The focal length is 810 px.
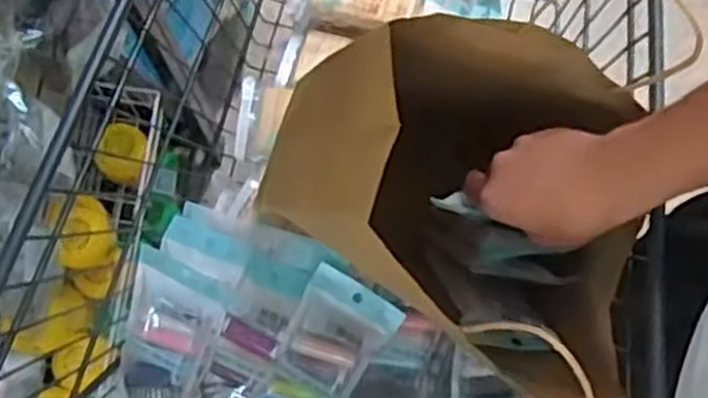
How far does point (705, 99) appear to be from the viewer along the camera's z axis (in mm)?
431

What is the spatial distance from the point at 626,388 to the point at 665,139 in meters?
0.169

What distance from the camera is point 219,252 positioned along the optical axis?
773mm

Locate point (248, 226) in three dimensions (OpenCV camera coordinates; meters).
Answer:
(-0.103, 0.026, 0.784)

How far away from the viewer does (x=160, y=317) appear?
73.3cm

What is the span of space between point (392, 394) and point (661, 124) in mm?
400

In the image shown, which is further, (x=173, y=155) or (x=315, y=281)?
(x=173, y=155)

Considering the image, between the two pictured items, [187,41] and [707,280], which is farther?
[187,41]

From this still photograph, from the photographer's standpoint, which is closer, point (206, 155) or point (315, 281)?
point (315, 281)

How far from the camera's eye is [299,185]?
633 millimetres

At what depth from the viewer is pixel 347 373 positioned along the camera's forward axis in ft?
2.452

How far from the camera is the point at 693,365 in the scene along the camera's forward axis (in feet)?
1.490

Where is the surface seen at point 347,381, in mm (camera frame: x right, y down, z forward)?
(-7, 170, 747)

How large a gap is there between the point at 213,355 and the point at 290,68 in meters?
0.300

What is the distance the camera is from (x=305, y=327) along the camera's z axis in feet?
2.457

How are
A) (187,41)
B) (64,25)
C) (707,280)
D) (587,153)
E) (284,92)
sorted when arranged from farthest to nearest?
1. (187,41)
2. (284,92)
3. (64,25)
4. (707,280)
5. (587,153)

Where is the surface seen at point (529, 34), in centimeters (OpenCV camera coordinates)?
(10.9, -10.2, 50.0)

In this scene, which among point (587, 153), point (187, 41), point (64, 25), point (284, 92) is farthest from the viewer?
point (187, 41)

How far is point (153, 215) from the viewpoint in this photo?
120.0 cm

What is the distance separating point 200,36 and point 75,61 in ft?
1.886

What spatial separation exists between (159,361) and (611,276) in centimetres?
41.2

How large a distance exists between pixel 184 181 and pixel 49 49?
0.594 meters

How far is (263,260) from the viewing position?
2.510ft
